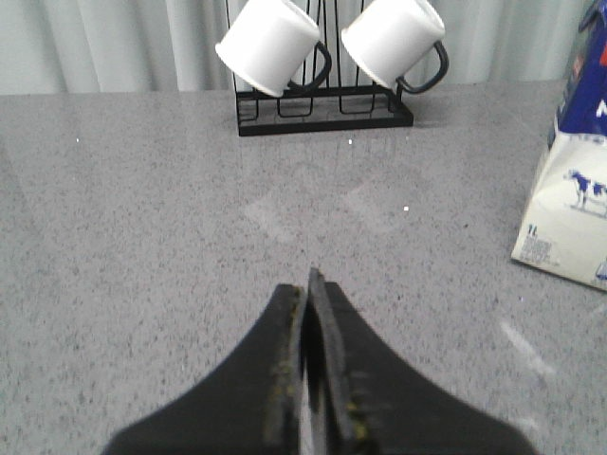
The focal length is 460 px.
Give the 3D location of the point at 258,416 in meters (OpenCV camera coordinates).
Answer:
(-0.006, 0.027, 0.061)

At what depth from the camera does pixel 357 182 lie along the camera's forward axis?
1.580ft

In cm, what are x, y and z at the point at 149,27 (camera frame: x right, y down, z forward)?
(-22.8, -26.4, 69.0)

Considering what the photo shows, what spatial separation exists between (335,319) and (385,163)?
43.4cm

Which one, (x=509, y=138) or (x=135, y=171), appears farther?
(x=509, y=138)

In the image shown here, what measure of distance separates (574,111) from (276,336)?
0.285m

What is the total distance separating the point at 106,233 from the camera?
16.02 inches

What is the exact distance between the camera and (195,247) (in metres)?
0.389

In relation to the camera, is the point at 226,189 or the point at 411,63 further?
the point at 411,63

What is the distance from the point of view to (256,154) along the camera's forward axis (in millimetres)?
538

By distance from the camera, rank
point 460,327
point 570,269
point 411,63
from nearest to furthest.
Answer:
point 460,327 → point 570,269 → point 411,63

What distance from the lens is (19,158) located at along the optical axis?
52.9 centimetres

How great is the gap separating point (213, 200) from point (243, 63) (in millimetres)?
162

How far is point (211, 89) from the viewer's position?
0.735 metres

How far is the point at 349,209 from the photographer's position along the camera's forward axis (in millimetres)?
438

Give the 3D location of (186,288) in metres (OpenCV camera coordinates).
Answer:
(-0.088, 0.061, 0.347)

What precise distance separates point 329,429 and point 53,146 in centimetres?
58.0

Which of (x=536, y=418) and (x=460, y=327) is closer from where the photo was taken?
(x=536, y=418)

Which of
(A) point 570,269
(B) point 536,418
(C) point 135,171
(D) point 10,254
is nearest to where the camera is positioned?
(B) point 536,418

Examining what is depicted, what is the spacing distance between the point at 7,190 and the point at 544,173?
1.602ft

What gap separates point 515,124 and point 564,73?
0.242 metres

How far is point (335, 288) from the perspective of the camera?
116mm

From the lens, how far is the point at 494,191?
1.530ft
